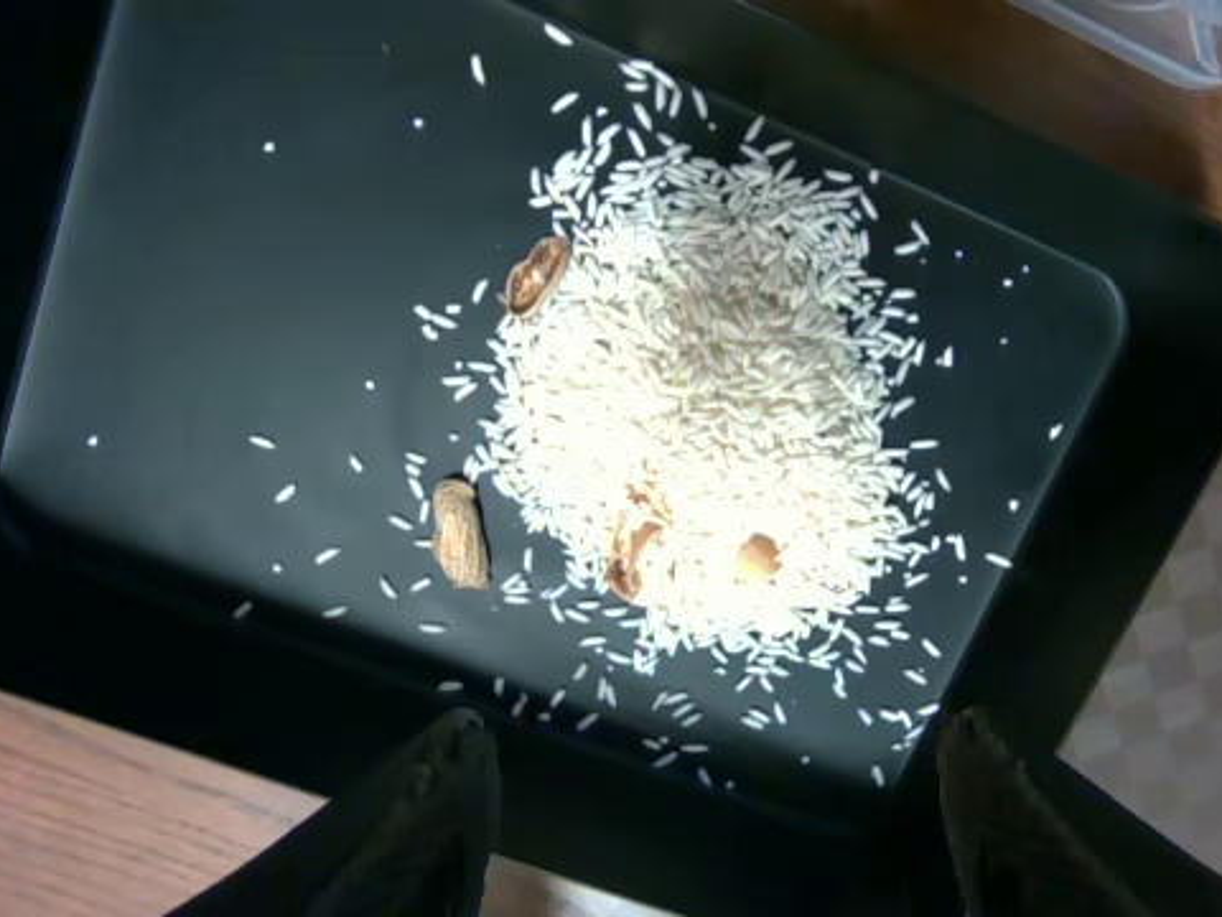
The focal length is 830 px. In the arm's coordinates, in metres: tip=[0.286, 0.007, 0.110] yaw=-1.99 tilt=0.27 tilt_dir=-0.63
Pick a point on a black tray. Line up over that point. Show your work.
Black tray: at (1146, 306)
Spot straight below the gripper: (684, 511)
Error right in the image ~ 0.111 m
Error up in the image ~ 0.051 m
Image right, in the arm's axes = (cos(yaw), sin(yaw)) = (cos(-1.99), sin(-1.99)) = (-0.407, -0.913)
Image up, in the arm's axes = (-sin(yaw), cos(yaw)) = (0.913, -0.407)
Move = error right * image right + error up * image up = 0.111 * (-0.407, -0.913) + 0.051 * (0.913, -0.407) = (0.001, -0.122) m
Target = tip + move = (0.286, 0.007) + (0.001, -0.122) = (0.287, -0.115) m
Length of the move = sqrt(0.001**2 + (-0.122)**2) = 0.122 m
Lined up to begin with (within 0.02 m)? 0.122 >= 0.02, so no
